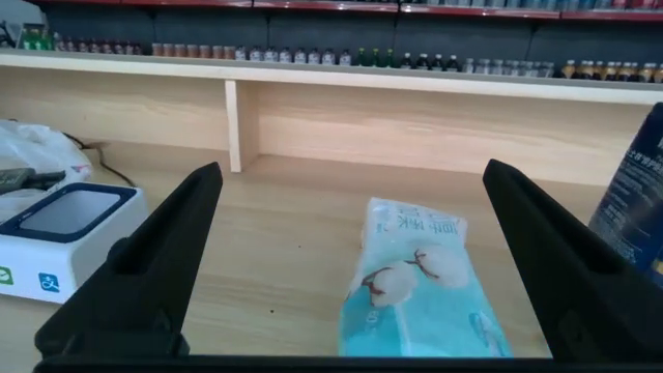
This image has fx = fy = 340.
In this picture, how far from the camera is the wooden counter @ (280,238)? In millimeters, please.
About 444 millimeters
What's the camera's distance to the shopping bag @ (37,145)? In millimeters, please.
About 485 millimeters
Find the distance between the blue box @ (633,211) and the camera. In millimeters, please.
About 220 millimeters
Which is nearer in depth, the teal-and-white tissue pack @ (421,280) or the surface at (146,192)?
The teal-and-white tissue pack @ (421,280)
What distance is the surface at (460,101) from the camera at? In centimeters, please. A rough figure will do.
About 58 centimeters
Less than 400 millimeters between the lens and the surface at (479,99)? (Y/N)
N
